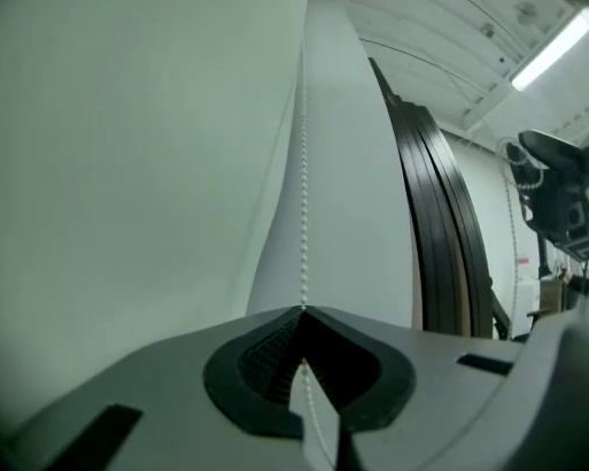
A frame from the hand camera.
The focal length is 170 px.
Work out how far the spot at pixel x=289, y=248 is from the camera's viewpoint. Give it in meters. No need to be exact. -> 0.22 m
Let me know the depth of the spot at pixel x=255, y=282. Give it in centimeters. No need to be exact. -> 22 cm
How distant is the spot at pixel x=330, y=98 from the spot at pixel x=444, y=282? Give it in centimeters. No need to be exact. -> 56 cm
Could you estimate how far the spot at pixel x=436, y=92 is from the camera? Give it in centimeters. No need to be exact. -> 118 cm
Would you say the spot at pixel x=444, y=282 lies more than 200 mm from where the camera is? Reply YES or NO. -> YES
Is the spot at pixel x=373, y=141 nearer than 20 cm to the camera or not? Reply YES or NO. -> NO
